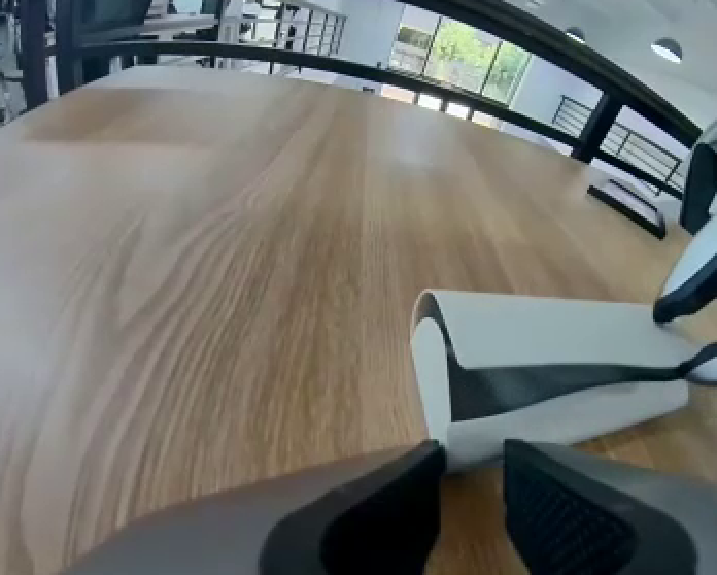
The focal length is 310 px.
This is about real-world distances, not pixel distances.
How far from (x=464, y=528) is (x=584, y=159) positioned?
0.97 m

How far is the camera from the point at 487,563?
8.1cm

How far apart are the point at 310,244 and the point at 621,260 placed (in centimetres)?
31.7

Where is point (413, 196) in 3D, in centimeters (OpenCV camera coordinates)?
(4.6, -8.1, 27.0)

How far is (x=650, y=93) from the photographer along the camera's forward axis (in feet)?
1.68

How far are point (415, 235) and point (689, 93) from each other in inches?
248.90

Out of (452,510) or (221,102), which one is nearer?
(452,510)

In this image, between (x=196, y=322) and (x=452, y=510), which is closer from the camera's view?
(x=452, y=510)

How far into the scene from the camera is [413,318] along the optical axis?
0.531ft

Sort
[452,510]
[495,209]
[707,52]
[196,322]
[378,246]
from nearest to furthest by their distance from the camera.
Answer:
[452,510]
[196,322]
[378,246]
[495,209]
[707,52]

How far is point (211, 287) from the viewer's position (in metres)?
0.17

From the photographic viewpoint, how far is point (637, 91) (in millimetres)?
513

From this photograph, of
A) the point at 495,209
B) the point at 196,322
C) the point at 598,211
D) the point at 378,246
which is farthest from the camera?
the point at 598,211

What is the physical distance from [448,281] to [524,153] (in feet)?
1.51

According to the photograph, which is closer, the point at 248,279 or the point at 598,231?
the point at 248,279

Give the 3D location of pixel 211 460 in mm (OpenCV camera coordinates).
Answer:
(-56, 61, 107)

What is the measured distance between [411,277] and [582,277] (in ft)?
0.53

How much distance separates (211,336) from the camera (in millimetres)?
144

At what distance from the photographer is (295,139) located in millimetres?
324

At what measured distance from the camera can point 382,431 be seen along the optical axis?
0.395 feet

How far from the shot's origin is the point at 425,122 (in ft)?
1.57

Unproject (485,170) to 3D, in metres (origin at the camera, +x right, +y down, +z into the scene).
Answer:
(0.158, -0.157, 0.366)

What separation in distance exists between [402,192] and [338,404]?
202mm
